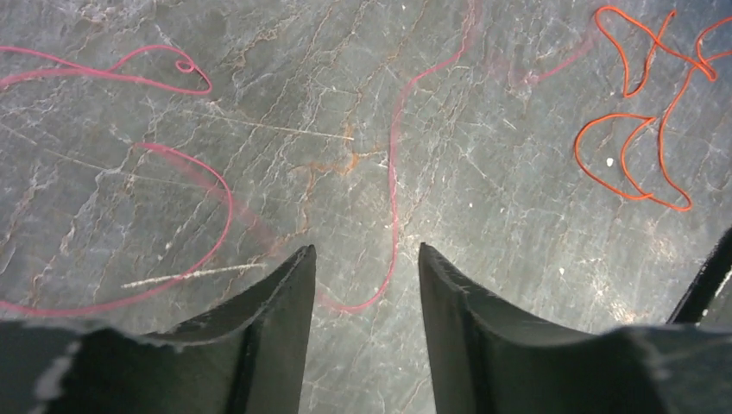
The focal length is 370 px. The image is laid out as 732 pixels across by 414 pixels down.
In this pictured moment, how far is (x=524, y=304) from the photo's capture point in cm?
27.1

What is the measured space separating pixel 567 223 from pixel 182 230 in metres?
0.265

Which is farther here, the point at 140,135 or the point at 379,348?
the point at 379,348

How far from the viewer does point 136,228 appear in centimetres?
18.7

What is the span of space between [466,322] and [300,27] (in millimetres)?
195

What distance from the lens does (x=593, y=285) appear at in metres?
0.294

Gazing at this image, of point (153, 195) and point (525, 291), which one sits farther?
point (525, 291)

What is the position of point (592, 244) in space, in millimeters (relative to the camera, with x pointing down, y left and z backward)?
(30, -176, -293)

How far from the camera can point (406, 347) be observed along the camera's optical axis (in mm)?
240

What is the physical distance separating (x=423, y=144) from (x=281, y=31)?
107 mm

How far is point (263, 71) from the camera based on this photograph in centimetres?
20.6

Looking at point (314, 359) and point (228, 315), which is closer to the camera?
point (228, 315)

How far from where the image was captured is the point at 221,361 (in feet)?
0.179

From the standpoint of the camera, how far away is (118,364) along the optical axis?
38 millimetres

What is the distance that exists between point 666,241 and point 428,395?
253mm

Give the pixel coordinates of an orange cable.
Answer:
(662,145)

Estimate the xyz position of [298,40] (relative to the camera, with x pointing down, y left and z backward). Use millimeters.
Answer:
(-96, 42, -212)

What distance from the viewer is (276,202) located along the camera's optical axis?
0.210m
